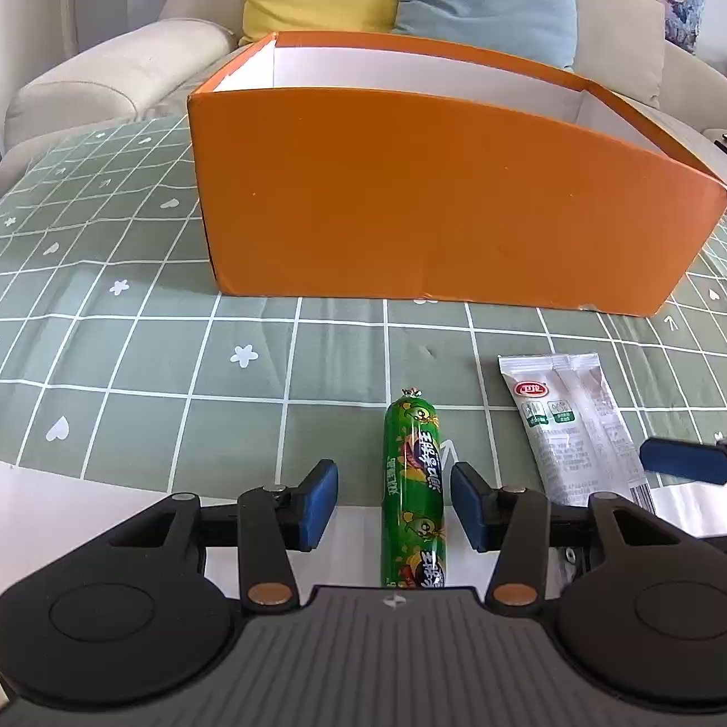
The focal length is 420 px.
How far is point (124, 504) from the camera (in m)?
0.144
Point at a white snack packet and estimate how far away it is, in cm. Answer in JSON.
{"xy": [571, 425], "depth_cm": 18.6}
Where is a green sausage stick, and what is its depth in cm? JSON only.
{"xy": [413, 492], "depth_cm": 13.7}
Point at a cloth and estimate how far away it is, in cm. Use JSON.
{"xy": [85, 314], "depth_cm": 19.9}
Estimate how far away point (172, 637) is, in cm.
4.5
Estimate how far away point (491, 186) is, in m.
0.174
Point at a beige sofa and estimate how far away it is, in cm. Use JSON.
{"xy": [102, 79], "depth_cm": 40.7}
